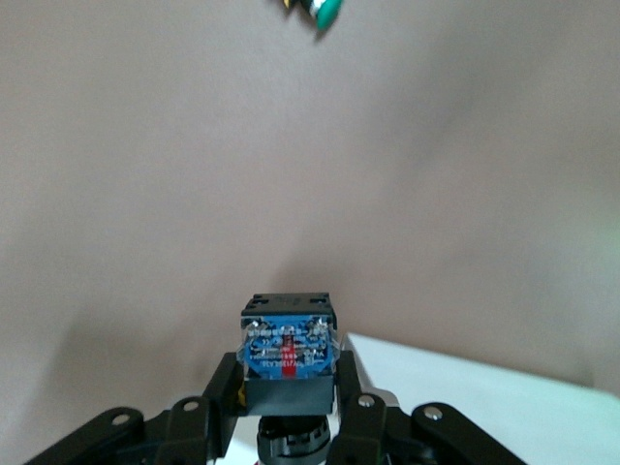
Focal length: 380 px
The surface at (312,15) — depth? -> about 35.3 cm
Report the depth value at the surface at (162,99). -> about 37.1 cm
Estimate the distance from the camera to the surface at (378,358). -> about 37.0 cm
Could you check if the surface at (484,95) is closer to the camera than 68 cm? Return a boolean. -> true
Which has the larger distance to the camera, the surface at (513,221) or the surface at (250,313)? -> the surface at (513,221)
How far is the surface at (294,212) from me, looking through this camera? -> about 40.3 cm
